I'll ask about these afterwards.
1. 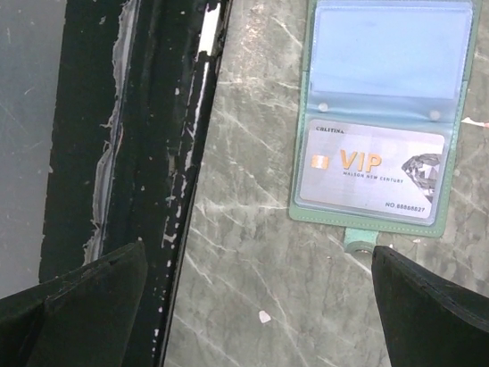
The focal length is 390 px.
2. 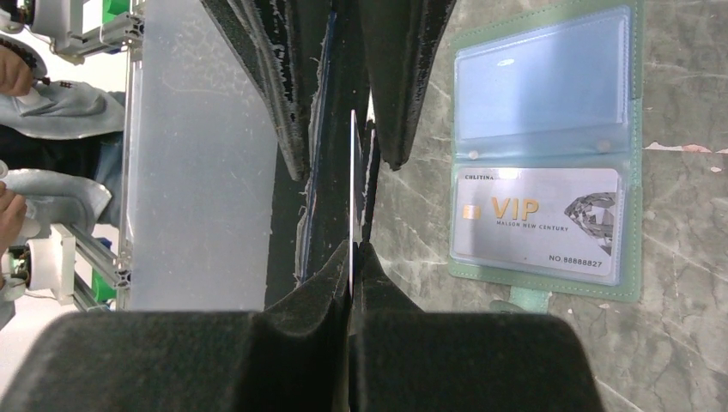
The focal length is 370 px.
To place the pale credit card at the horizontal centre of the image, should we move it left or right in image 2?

left

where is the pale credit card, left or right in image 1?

right

